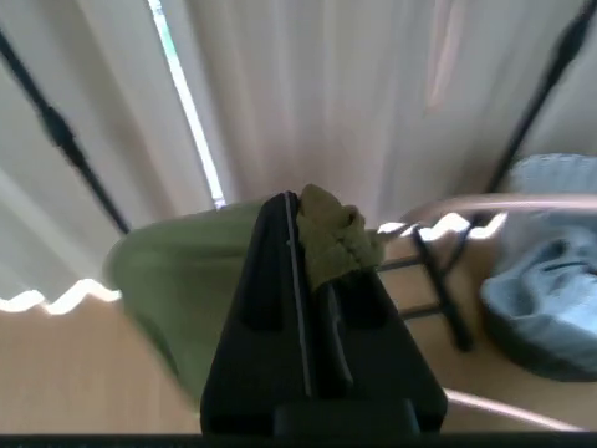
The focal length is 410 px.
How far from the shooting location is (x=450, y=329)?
1.18 meters

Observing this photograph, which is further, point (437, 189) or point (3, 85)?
point (437, 189)

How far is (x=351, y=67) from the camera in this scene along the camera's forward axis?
75.6cm

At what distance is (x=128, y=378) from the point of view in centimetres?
114.8

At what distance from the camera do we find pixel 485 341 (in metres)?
1.16

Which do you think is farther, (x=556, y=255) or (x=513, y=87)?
(x=513, y=87)

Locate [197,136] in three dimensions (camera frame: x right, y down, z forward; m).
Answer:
(-0.201, -0.174, 0.783)

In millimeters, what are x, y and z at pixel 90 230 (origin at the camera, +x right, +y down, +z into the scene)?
(-544, 17, 1013)

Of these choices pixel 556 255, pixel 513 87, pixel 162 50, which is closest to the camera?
pixel 162 50

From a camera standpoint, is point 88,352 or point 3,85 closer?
point 3,85

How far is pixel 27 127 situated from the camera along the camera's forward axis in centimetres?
72.0

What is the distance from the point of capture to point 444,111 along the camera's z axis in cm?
90.4

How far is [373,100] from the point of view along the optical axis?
824 millimetres

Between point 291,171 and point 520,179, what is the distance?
49.8 centimetres

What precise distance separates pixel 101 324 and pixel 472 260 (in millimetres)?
1176

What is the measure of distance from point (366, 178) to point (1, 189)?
0.85 metres

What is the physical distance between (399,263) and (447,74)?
0.62 m

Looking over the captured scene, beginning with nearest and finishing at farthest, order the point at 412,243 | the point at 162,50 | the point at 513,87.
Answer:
the point at 162,50 → the point at 513,87 → the point at 412,243

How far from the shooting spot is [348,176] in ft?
3.33

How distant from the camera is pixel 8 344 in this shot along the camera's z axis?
1.21 meters

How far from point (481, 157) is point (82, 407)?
4.231ft

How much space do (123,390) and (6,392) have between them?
0.37 meters

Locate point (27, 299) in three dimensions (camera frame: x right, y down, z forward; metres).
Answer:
(-0.896, 0.249, 1.263)
